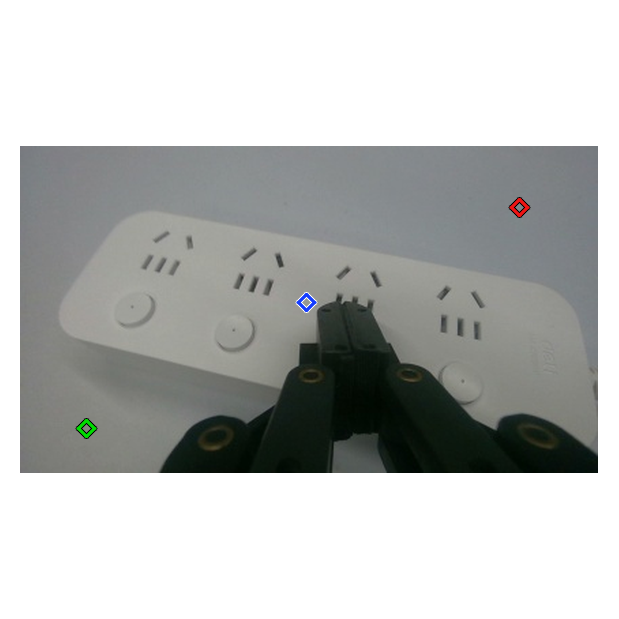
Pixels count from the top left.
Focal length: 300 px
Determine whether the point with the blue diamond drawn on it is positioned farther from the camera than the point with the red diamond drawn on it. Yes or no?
no
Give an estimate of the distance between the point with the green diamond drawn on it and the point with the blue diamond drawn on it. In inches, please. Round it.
They're about 4 inches apart.
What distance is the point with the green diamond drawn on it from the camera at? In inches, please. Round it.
The depth is 5 inches.
